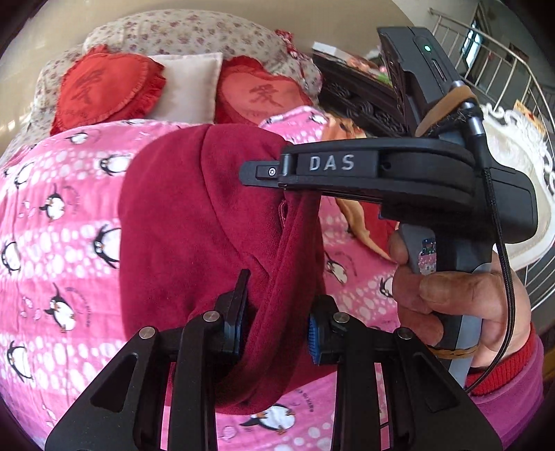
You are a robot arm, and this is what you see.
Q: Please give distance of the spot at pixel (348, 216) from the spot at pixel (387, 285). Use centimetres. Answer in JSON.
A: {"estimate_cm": 14.8}
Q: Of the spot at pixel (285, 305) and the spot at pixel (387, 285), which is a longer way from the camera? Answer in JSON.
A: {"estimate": "spot at pixel (387, 285)"}
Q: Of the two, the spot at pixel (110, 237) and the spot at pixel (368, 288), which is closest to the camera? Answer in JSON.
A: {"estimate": "spot at pixel (110, 237)"}
